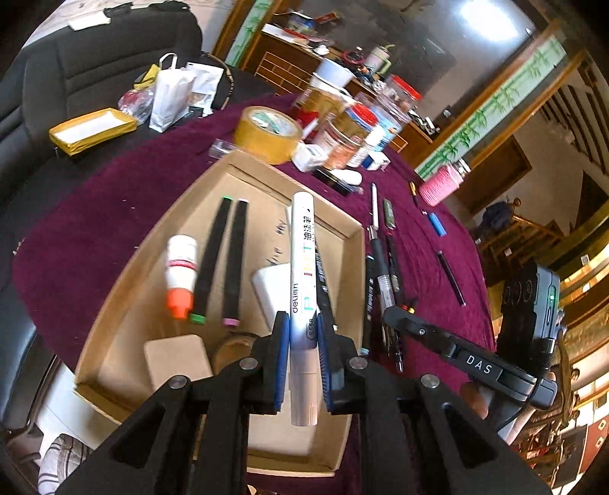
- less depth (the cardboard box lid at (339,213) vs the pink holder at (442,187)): the cardboard box lid
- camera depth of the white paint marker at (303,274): 0.13 m
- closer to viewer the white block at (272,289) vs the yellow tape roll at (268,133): the white block
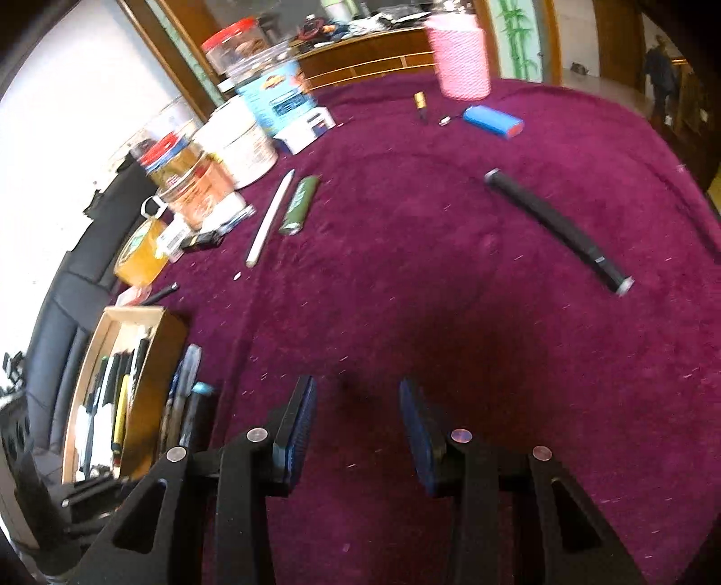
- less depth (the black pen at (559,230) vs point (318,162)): the black pen at (559,230)
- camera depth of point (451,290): 0.17 m
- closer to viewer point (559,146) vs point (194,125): point (559,146)
